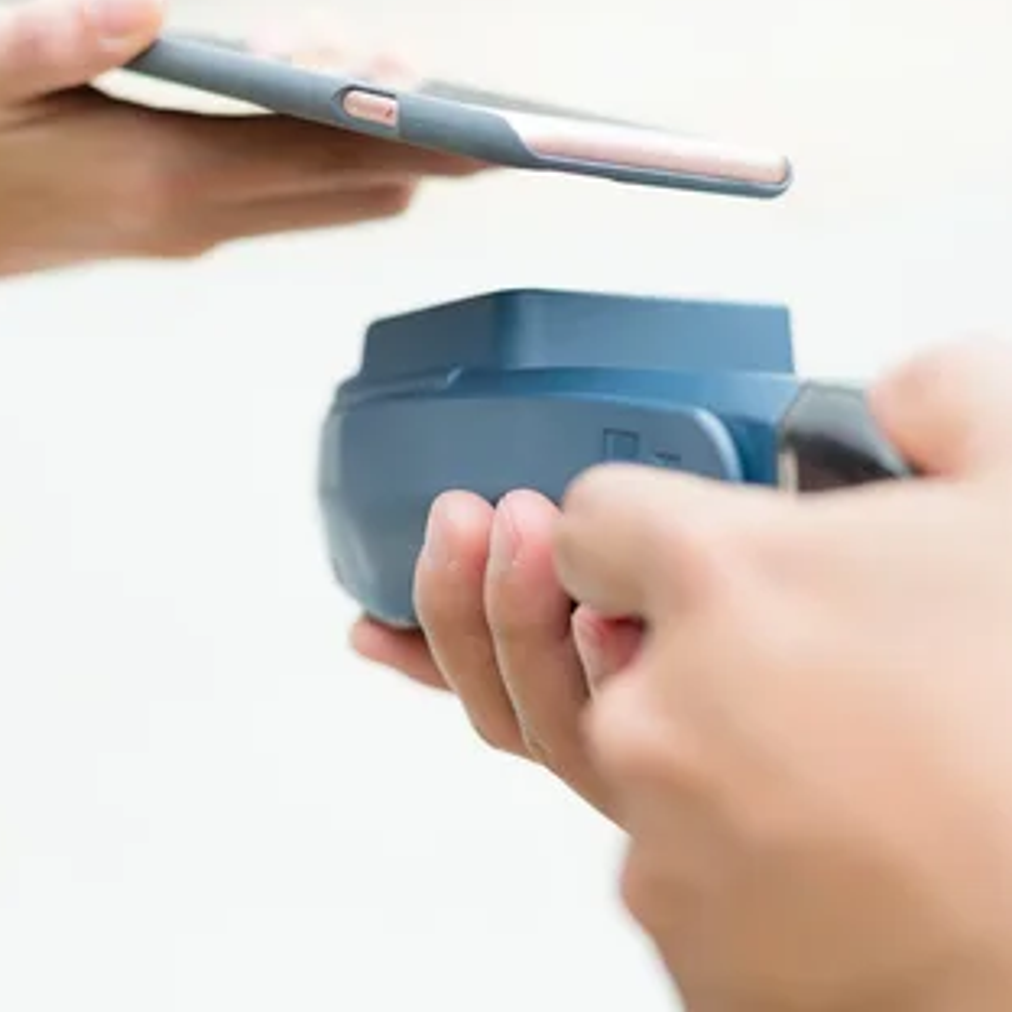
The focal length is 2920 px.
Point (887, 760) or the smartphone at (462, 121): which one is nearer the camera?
point (887, 760)
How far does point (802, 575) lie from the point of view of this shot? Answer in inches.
approximately 19.3 inches
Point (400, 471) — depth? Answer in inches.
approximately 27.0 inches
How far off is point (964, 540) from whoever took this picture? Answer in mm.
approximately 485 millimetres
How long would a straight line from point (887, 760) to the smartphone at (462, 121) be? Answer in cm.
approximately 21.0 centimetres
